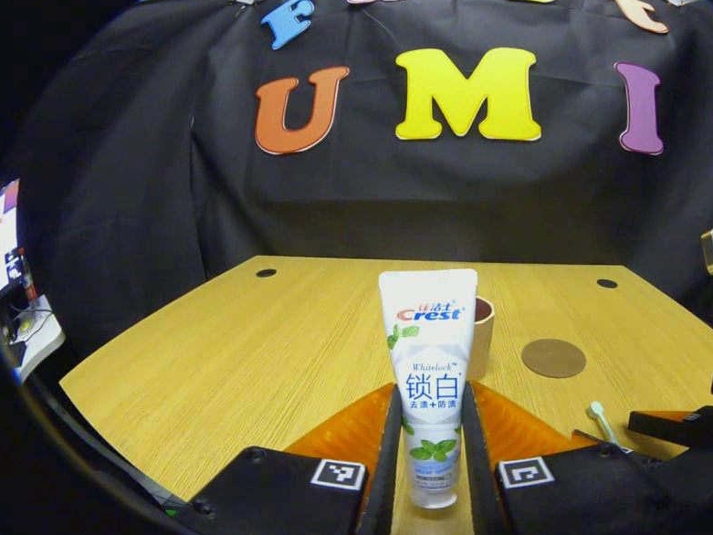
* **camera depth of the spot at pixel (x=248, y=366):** 14 inches.
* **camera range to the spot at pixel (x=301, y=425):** 10 inches.
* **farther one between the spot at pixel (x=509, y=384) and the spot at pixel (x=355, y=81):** The spot at pixel (x=355, y=81).
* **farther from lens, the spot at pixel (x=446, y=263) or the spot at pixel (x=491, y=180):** The spot at pixel (x=446, y=263).
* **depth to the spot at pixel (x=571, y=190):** 21 inches.
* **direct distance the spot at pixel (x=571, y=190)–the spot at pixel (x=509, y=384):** 22 inches.
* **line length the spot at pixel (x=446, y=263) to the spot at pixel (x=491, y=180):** 10 inches.
